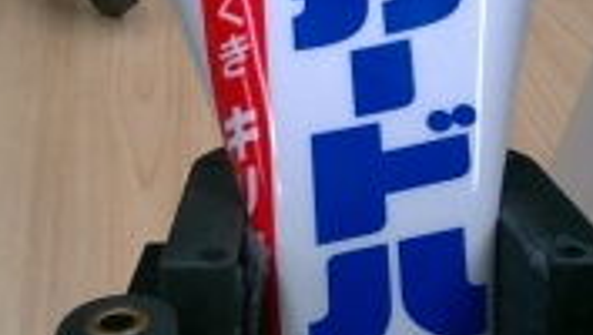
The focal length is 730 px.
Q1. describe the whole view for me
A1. A white tube with large blue Japanese characters and a red side stripe sits between two black gripper jaws. Behind it is a light wood-grain surface, with a dark object partly visible at the top left.

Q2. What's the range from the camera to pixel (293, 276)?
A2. Approx. 81 millimeters.

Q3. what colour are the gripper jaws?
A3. The jaws are black.

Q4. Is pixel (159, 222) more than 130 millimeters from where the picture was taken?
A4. Yes.

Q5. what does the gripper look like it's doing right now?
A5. It seems to be grasping a tube-shaped item between its two jaws.

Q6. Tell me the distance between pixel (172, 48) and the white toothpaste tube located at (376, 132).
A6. Approx. 272 millimeters.

